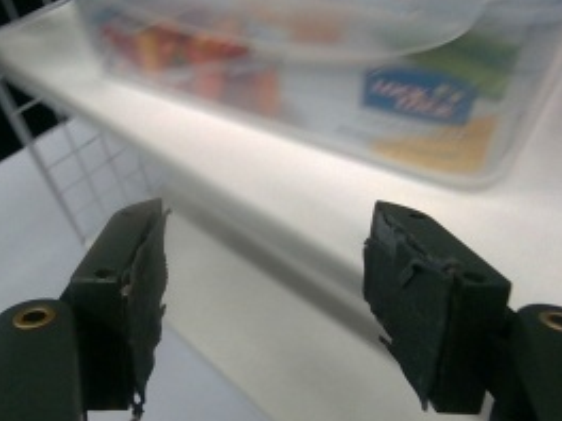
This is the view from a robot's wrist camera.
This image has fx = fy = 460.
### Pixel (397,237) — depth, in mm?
94 mm

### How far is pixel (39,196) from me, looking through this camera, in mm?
461 mm

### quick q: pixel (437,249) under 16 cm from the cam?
yes

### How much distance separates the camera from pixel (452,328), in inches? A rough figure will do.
3 in

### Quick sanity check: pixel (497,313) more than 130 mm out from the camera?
no

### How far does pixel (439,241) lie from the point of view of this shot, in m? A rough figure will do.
0.09 m

